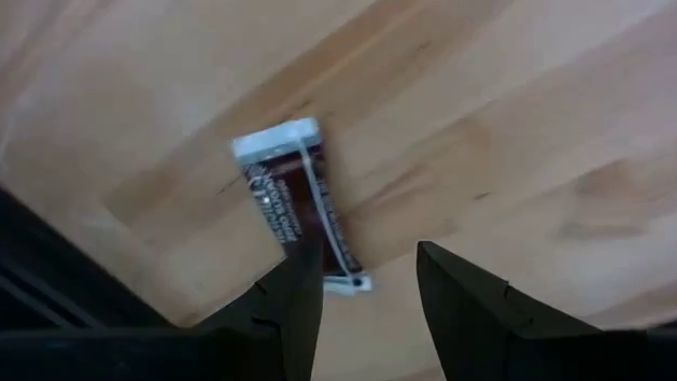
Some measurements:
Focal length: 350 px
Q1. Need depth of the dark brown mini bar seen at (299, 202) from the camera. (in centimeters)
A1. 13.0 centimeters

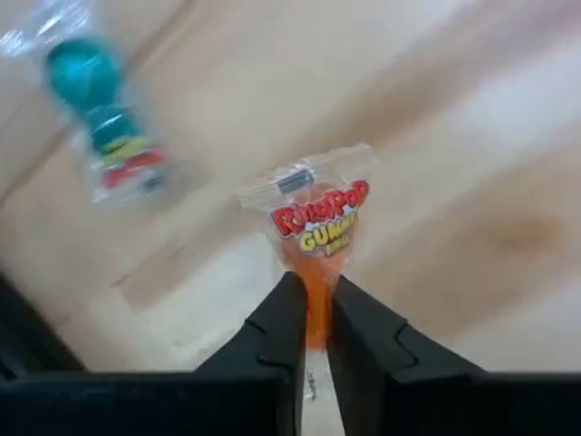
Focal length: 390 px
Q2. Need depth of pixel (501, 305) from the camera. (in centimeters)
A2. 12.9 centimeters

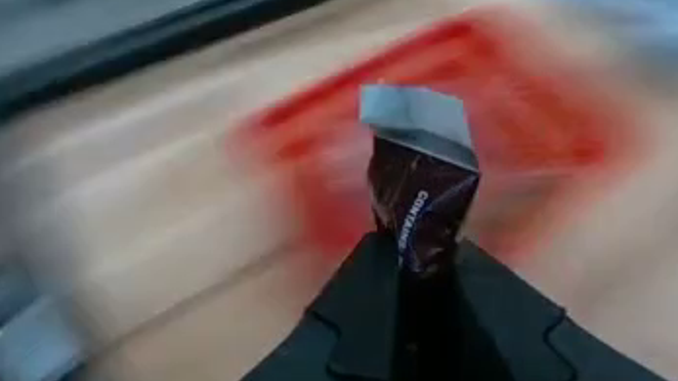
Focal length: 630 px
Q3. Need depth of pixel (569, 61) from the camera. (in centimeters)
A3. 39.0 centimeters

